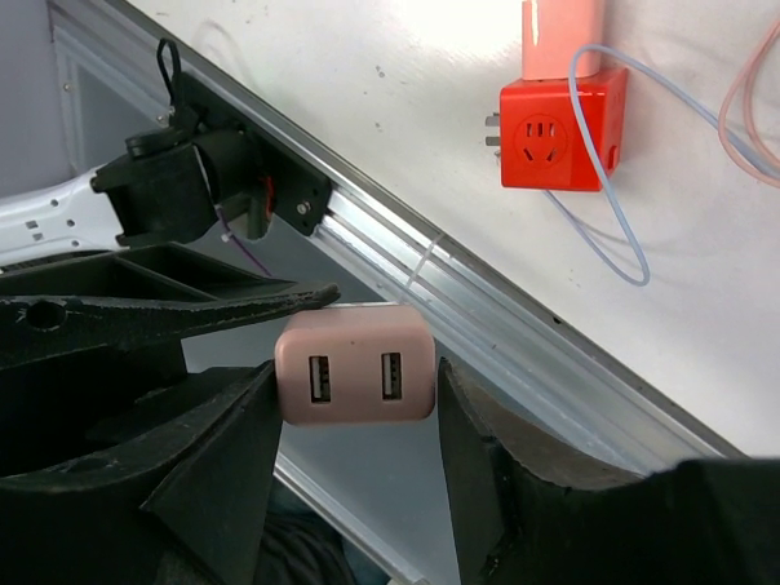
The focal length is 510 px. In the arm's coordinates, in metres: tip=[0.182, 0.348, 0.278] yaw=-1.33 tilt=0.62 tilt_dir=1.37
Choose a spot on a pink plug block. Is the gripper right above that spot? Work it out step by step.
Pink plug block: at (557, 26)
Where the gripper would land: (359, 370)
Offset right in the picture ≈ -0.026 m, ignoring height (the point only appears right of the landing spot because of the viewpoint)
Offset up in the picture ≈ 0.066 m
Picture right, in the arm's axes = (cos(yaw), sin(yaw)) = (cos(-1.33), sin(-1.33)) = (0.238, -0.971)
Picture up, in the arm's axes = (-sin(yaw), cos(yaw)) = (0.971, 0.238)
Move = offset right × picture right + offset up × picture up = -0.026 × (0.238, -0.971) + 0.066 × (0.971, 0.238) = (0.058, 0.041) m
New position = tip + move = (0.182, 0.348) + (0.058, 0.041) = (0.240, 0.389) m
Length of the move = √(0.058² + 0.041²) = 0.071 m
Lined up (within 0.02 m)? 0.071 ≥ 0.02, so no
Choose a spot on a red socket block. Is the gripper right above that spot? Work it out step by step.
Red socket block: at (543, 145)
Where the gripper would land: (359, 370)
Offset right in the picture ≈ -0.016 m, ignoring height (the point only appears right of the landing spot because of the viewpoint)
Offset up in the picture ≈ 0.008 m
Picture right, in the arm's axes = (cos(yaw), sin(yaw)) = (cos(-1.33), sin(-1.33)) = (0.238, -0.971)
Picture up, in the arm's axes = (-sin(yaw), cos(yaw)) = (0.971, 0.238)
Move = offset right × picture right + offset up × picture up = -0.016 × (0.238, -0.971) + 0.008 × (0.971, 0.238) = (0.004, 0.017) m
New position = tip + move = (0.182, 0.348) + (0.004, 0.017) = (0.186, 0.365) m
Length of the move = √(0.004² + 0.017²) = 0.017 m
Lined up (within 0.02 m)? 0.017 < 0.02, so yes
